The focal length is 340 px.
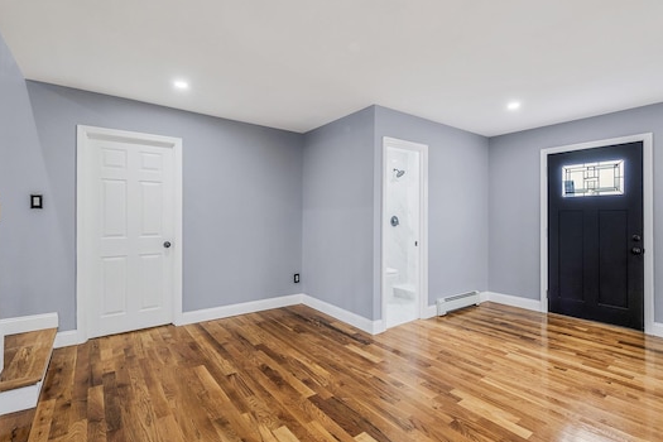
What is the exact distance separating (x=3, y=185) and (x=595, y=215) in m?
6.06

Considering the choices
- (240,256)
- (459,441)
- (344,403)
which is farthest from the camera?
(240,256)

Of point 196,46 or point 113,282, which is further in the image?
point 113,282

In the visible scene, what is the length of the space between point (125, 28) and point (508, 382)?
371 centimetres

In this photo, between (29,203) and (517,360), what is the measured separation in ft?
15.1

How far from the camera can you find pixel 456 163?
456 cm

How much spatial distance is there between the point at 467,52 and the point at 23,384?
3795 millimetres

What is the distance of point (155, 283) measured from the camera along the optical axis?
151 inches

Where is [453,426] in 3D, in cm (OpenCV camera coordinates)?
(75, 124, 205)

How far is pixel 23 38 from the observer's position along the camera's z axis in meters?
2.39

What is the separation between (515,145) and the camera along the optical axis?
467 centimetres

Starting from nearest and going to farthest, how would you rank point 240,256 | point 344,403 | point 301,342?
point 344,403 < point 301,342 < point 240,256

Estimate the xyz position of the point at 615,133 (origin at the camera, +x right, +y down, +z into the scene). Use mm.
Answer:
(3240, -1003, 3722)

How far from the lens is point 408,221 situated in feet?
17.3

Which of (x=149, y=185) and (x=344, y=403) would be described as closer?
(x=344, y=403)

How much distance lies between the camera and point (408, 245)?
528 cm

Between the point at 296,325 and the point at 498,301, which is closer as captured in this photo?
the point at 296,325

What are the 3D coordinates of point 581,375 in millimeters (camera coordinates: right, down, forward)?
(1999, 1232, 2657)

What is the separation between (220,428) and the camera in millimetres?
2063

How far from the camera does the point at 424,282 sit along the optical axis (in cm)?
415

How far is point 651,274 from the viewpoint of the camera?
3.48 metres

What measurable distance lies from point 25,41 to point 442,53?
3015 mm

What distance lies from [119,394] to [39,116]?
8.51 feet
